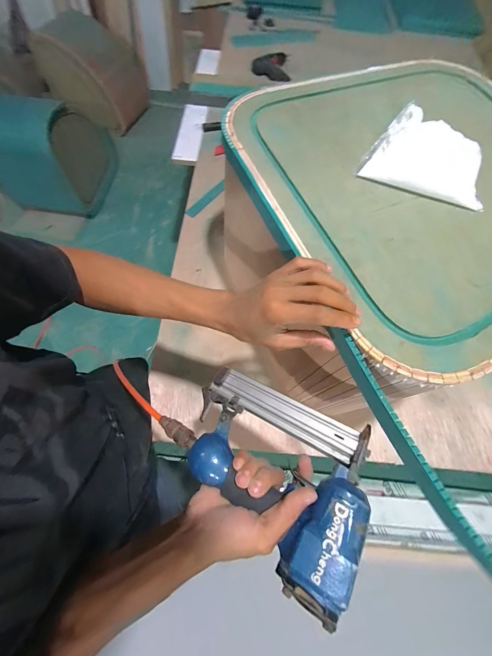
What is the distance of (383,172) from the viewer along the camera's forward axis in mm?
404

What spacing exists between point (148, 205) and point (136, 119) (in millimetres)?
794

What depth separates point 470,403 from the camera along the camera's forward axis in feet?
2.265

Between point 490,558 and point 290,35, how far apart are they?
71.75 inches

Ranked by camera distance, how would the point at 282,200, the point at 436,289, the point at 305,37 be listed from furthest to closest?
the point at 305,37
the point at 282,200
the point at 436,289

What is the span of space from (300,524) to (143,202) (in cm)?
207.3

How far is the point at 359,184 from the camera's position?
1.344 ft

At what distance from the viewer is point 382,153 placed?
1.335 feet

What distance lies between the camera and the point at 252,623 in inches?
46.36

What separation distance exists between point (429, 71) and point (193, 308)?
65.1cm

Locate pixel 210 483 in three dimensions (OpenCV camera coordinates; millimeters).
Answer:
(-41, 174, 332)

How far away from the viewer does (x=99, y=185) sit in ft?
5.750

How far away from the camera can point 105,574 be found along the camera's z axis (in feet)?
0.983

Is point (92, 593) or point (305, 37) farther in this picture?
point (305, 37)

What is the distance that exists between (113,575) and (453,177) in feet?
2.077

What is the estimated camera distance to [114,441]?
423 millimetres

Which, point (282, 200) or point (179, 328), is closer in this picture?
point (282, 200)

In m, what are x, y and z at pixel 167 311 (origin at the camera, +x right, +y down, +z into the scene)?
(-0.104, -0.023, 0.369)

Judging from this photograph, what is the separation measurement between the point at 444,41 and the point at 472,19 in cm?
20.3

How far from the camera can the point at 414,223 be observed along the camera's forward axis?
0.389m

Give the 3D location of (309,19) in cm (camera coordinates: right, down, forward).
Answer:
(31.0, -151.1, 129.0)

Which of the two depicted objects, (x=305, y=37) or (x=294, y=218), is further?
(x=305, y=37)

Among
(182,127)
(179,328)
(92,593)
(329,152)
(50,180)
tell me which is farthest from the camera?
(50,180)
